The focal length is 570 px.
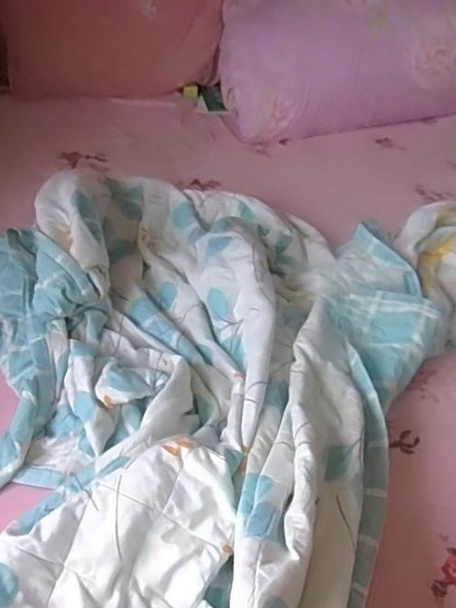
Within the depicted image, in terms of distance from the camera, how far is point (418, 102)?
4.995 feet

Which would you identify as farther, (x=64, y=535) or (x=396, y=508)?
(x=396, y=508)

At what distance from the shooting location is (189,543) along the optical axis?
0.691 metres

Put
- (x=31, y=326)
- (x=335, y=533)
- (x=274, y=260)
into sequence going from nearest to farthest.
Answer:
(x=335, y=533) < (x=31, y=326) < (x=274, y=260)

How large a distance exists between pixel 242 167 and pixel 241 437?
880 millimetres

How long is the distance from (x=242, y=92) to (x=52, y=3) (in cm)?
59.7

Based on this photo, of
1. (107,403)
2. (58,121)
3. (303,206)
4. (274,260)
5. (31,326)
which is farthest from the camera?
(58,121)

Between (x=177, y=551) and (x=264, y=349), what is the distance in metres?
0.334

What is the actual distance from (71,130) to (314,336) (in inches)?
41.11

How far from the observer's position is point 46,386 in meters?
0.853

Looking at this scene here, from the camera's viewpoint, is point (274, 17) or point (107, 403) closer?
point (107, 403)

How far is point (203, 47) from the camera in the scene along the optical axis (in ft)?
5.628

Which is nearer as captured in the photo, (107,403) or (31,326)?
(107,403)

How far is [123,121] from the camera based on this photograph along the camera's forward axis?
5.433 ft

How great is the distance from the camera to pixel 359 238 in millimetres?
1079

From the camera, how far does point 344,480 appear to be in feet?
2.294

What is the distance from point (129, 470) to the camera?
2.324 feet

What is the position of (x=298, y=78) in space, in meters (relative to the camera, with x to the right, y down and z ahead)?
(0.164, -0.530, 1.442)

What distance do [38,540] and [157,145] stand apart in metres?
1.155

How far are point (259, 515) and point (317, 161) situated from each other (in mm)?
1093

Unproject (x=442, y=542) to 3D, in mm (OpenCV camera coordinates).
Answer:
(293, 327, 781)

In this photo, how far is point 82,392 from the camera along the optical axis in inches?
32.71

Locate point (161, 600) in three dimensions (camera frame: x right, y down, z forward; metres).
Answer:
(-0.081, 0.363, 0.671)
